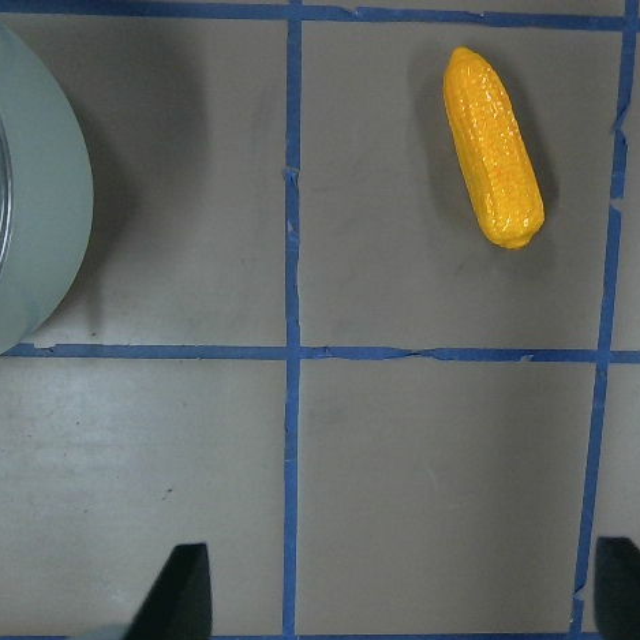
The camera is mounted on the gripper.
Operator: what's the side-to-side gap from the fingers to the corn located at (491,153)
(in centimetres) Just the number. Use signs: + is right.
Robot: 8.0
